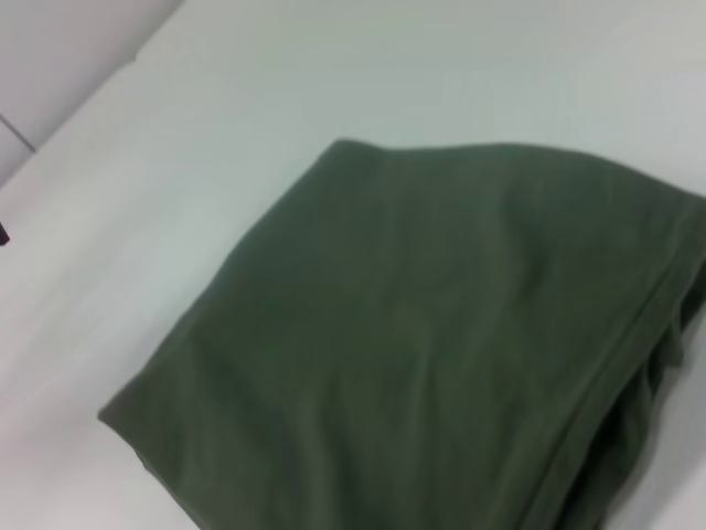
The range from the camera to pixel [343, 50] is 59.5 cm.
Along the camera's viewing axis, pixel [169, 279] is 50.5 cm out.
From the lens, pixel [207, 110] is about 65.8 cm away.
